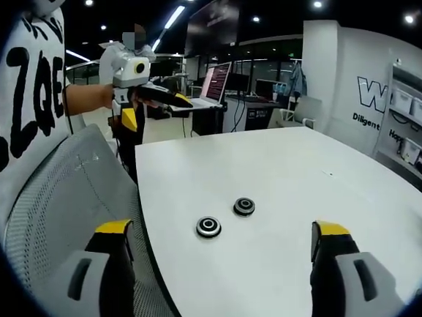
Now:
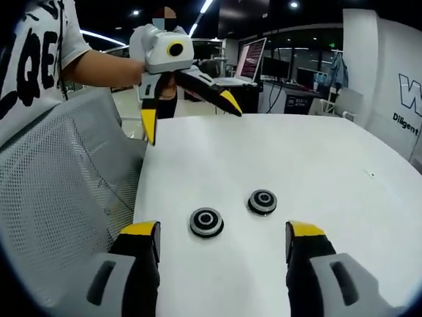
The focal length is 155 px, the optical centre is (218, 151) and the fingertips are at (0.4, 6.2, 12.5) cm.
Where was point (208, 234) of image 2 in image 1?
[211, 234]
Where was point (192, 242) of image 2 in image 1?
[199, 242]
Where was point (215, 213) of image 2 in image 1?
[214, 219]
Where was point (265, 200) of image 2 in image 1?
[246, 205]
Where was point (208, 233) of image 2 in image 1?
[211, 234]
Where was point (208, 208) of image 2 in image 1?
[208, 216]
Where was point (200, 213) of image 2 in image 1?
[203, 220]
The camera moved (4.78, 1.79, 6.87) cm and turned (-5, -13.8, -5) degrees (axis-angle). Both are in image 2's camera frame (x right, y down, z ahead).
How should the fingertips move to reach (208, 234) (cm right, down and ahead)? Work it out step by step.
In image 1: (211, 234)
Lens distortion: significant, but it mostly cancels in the depth
With the camera's turn undone = (211, 234) rotated by (5, 13.8, 5) degrees = (242, 219)
Shift in x = 242 - 208 = 34 px
Pixels from centre = 242 - 218 = 24 px
Depth = (focal length · move right - pixels from centre · move ahead) / shift = (155 · 4.78 - 24 · 6.87) / 34 = (740.9 - 164.88) / 34 = 576.02 / 34 = 16.9 cm
Right of the camera ≈ -1.2 cm
Down from the camera ≈ 10.1 cm
From the fingertips = (right, down, depth) - fingertips = (-1.2, 10.1, 16.9) - (0.4, 6.2, 12.5) = (-1.6, 3.9, 4.4) cm
Between the fingers? no
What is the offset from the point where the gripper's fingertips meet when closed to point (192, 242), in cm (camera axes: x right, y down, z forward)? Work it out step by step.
In image 1: (199, 242)
Lens distortion: significant, but it mostly cancels in the depth
With the camera's turn undone = (199, 242) rotated by (5, 13.8, 5) degrees = (230, 224)
Shift in x = 230 - 192 = 38 px
Pixels from centre = 230 - 218 = 12 px
Depth = (focal length · move right - pixels from centre · move ahead) / shift = (155 · 4.78 - 12 · 6.87) / 38 = (740.9 - 82.44) / 38 = 658.46 / 38 = 17.3 cm
Right of the camera ≈ -3.3 cm
Down from the camera ≈ 11.8 cm
From the fingertips = (right, down, depth) - fingertips = (-3.3, 11.8, 17.3) - (0.4, 6.2, 12.5) = (-3.7, 5.6, 4.8) cm
Between the fingers? no
